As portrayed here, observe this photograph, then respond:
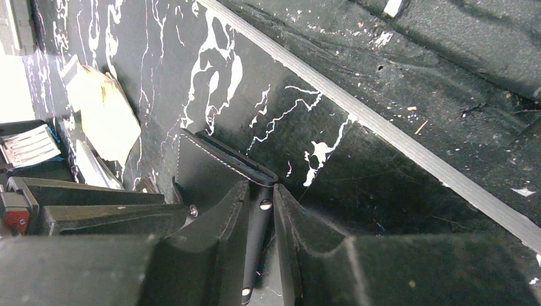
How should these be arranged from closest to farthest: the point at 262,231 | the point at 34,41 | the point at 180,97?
the point at 262,231 → the point at 180,97 → the point at 34,41

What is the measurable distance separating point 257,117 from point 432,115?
0.081 meters

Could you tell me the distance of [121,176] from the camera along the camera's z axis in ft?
1.052

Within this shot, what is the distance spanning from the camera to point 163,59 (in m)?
0.194

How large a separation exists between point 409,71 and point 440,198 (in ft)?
0.158

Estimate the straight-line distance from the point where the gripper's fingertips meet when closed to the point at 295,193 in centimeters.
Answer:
1.8

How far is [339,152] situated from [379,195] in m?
0.025

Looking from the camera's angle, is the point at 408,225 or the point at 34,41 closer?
the point at 408,225

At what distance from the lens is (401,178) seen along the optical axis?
0.106 meters

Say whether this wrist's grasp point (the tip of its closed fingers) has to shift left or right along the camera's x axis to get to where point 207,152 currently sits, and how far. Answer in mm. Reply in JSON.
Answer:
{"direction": "left", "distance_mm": 33}

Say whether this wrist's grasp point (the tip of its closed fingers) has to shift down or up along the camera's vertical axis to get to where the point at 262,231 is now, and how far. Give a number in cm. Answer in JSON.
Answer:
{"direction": "down", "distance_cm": 2.7}

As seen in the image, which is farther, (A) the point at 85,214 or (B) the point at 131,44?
(B) the point at 131,44

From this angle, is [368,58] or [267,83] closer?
[368,58]

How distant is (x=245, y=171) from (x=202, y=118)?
0.056m

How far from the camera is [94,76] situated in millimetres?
254

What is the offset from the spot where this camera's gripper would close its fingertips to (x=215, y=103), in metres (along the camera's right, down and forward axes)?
(-0.028, -0.050, 0.020)

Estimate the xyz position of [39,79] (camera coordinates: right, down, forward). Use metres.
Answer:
(-0.387, -0.131, 0.467)

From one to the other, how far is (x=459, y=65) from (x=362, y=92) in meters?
0.039

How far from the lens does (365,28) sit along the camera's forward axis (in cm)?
11.4

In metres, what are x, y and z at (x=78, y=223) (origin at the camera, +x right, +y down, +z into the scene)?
(-0.083, 0.030, 0.121)

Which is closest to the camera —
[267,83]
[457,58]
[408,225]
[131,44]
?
[457,58]

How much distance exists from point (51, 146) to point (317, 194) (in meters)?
0.520

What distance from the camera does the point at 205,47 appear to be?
0.161 metres

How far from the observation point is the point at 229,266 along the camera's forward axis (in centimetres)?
7.8

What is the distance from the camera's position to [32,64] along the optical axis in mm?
469

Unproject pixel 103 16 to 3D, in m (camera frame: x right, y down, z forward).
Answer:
(-0.141, -0.121, 0.238)

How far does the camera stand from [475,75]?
0.297 feet
